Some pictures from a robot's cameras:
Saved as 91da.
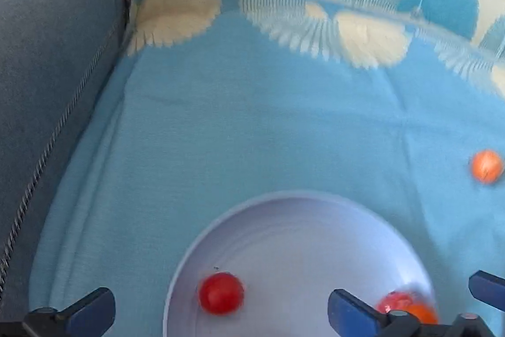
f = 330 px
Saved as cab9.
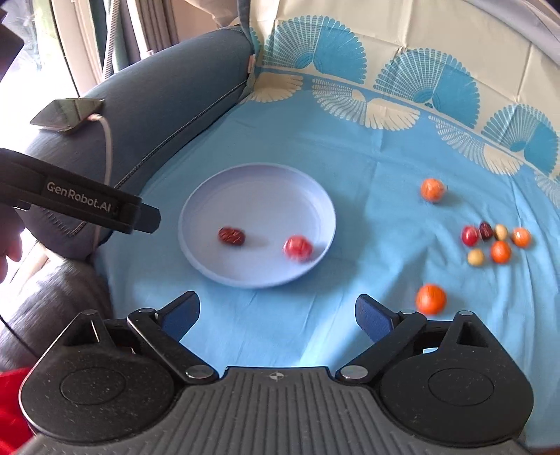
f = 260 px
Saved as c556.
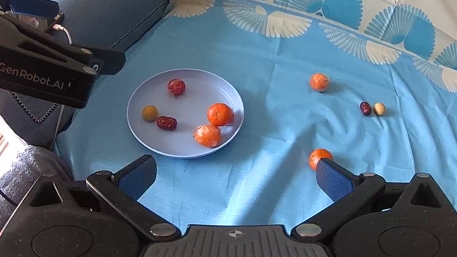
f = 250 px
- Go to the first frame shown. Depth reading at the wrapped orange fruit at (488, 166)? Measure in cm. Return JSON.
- {"estimate_cm": 26.4}
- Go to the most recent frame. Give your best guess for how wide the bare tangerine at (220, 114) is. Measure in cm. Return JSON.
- {"estimate_cm": 4.1}
